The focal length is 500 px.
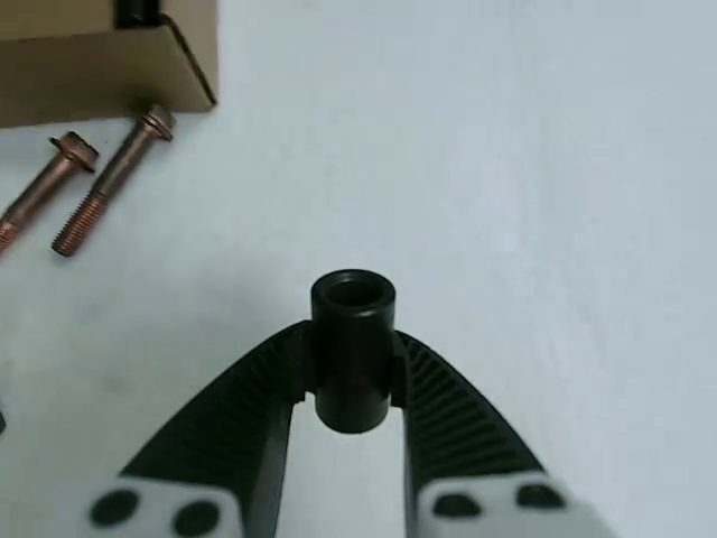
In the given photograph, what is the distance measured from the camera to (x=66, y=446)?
18.8 centimetres

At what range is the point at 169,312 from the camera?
0.20m

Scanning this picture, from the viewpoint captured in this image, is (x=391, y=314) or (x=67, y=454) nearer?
(x=391, y=314)

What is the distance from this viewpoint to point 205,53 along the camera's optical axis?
211mm

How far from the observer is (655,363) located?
0.19 meters

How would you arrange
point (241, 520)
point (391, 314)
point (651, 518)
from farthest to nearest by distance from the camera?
point (651, 518) → point (391, 314) → point (241, 520)

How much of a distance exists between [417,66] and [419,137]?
0.04 meters

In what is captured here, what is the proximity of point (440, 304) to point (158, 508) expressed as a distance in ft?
0.47

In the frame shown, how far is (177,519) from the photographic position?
0.07m

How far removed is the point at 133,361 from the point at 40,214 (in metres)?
0.08

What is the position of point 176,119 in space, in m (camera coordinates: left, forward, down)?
(0.087, 0.228, -0.067)

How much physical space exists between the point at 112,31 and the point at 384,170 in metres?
0.11

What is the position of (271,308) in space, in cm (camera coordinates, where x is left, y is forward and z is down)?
(3.9, 20.2, 1.6)

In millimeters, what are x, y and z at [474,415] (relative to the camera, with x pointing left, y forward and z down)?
(-20, 97, 28)

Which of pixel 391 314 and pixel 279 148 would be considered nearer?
pixel 391 314

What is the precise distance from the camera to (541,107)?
22.5cm

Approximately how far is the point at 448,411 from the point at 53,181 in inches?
7.64

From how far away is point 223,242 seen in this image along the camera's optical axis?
0.21m

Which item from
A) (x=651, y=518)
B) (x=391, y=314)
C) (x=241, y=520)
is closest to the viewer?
(x=241, y=520)

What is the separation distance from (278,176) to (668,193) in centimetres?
16.4

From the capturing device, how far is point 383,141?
222 millimetres

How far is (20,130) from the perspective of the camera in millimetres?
229

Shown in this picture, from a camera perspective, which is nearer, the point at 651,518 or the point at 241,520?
the point at 241,520
